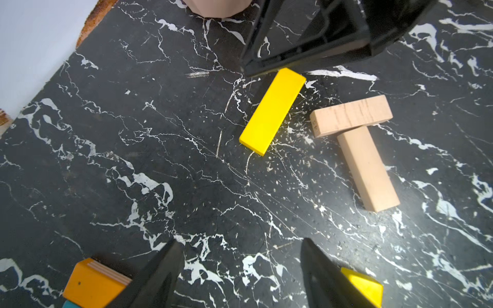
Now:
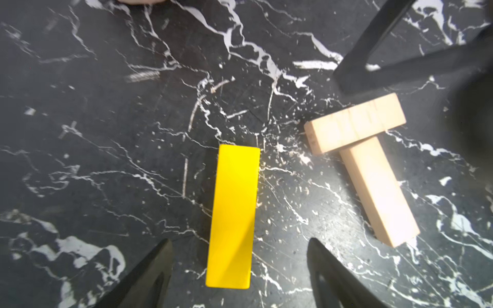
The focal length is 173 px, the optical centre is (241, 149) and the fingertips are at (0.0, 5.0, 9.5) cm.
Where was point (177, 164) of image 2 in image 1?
[214, 134]
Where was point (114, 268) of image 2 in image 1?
[165, 198]
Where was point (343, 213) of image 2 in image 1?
[337, 185]
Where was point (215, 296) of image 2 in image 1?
[232, 229]
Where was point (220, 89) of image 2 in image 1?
[249, 85]
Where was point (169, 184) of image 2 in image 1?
[207, 147]
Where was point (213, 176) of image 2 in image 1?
[239, 143]
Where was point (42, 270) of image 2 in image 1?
[122, 192]
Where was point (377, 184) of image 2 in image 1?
[364, 161]
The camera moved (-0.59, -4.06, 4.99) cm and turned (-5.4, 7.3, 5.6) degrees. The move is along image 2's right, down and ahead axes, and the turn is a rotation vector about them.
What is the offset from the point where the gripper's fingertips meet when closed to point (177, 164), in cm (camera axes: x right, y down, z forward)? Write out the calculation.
In image 1: (214, 134)
Lens distortion: small
Without the rotation = (214, 134) rotated by (5.4, -7.3, -5.6) degrees = (188, 121)
Parallax in y = 121 - 164 = -43 px
Pixels from centre = 121 - 149 = -28 px
Depth = (focal length × move down - pixels from centre × move ahead) / parallax = (173 × (-4.06) - (-28) × 4.99) / (-43) = (-702.38 - (-139.72)) / (-43) = -562.66 / (-43) = 13.1 cm
Right of the camera = (x - centre x) × depth / focal length = (177 - 241) × 13.1 / 173 = -4.8 cm
Down from the camera = (y - centre y) × depth / focal length = (164 - 149) × 13.1 / 173 = 1.1 cm
Offset = (right, down, depth) - fingertips = (-4.8, 1.1, 13.1) - (0.0, 5.0, 9.5) = (-4.8, -3.9, 3.6) cm
Would the fingertips close on that exact spot? no
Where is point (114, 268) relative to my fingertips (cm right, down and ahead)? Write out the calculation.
In image 1: (165, 198)
Lens distortion: small
Without the rotation = (165, 198) rotated by (5.4, -7.3, -5.6) degrees = (144, 192)
Parallax in y = 192 - 268 = -76 px
Pixels from centre = 192 - 149 = 43 px
Depth = (focal length × move down - pixels from centre × move ahead) / parallax = (173 × (-4.06) - 43 × 4.99) / (-76) = (-702.38 - 214.57) / (-76) = -916.95 / (-76) = 12.1 cm
Right of the camera ≈ -8.9 cm
Down from the camera ≈ 7.8 cm
Offset = (right, down, depth) - fingertips = (-8.9, 7.8, 12.1) - (0.0, 5.0, 9.5) = (-8.9, 2.8, 2.6) cm
Would the fingertips close on that exact spot? no
